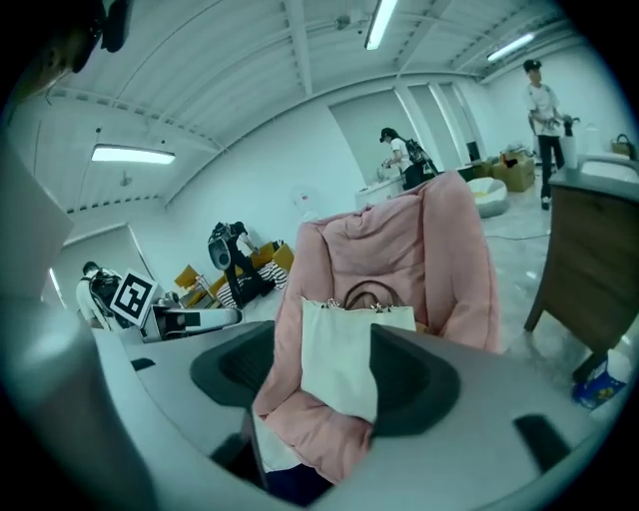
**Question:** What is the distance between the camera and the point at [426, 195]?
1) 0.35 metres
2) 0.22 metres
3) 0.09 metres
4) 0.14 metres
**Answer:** 1

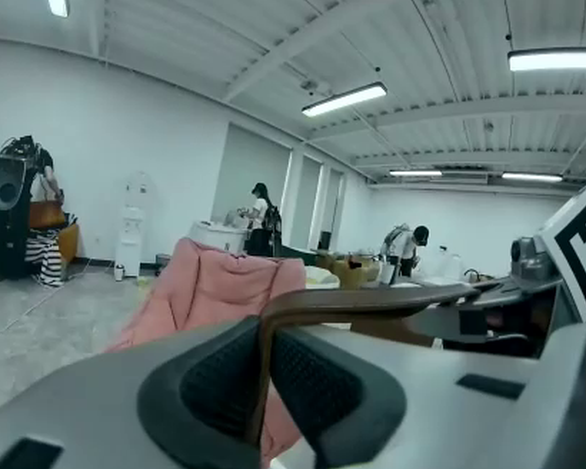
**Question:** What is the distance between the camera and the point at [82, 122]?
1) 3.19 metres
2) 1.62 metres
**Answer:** 2

